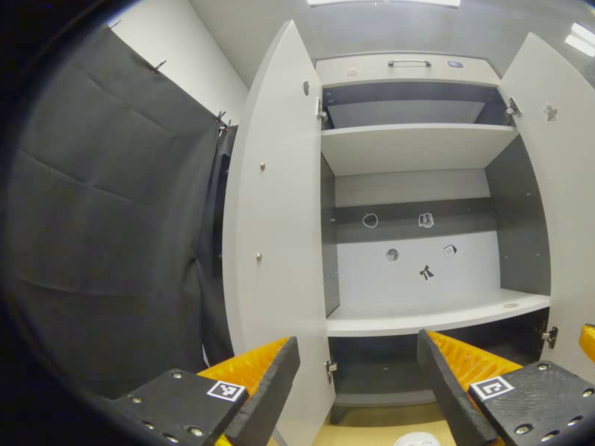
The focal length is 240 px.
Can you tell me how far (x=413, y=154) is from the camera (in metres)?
0.549

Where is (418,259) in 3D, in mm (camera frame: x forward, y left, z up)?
(574, -323, -116)

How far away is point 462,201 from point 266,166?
587 millimetres

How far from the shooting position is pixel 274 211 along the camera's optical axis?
0.268 meters

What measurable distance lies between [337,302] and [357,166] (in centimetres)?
43.7

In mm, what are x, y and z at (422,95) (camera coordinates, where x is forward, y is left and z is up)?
(540, -350, 441)

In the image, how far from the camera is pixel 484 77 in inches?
15.81

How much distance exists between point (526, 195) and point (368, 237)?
43.8cm

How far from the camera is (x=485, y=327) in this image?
1.503ft

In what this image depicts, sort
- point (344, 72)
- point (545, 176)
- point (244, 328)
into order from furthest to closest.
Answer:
point (344, 72) > point (545, 176) > point (244, 328)

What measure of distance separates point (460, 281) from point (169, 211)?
3.311 feet

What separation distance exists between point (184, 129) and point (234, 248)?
1149 mm

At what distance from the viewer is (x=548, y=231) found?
0.265 metres

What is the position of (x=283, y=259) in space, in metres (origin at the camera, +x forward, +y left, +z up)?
(0.275, 0.018, -0.048)

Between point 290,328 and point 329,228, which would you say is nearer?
point 290,328

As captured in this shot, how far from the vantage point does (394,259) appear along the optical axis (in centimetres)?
59.5

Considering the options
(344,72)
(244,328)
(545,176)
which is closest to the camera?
(244,328)

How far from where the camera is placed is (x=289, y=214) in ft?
1.012

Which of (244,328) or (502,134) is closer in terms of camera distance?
(244,328)

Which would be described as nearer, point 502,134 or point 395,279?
point 502,134

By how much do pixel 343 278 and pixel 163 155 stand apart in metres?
0.958

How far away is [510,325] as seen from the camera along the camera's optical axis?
38.3 centimetres

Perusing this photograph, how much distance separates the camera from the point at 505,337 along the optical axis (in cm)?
38.6
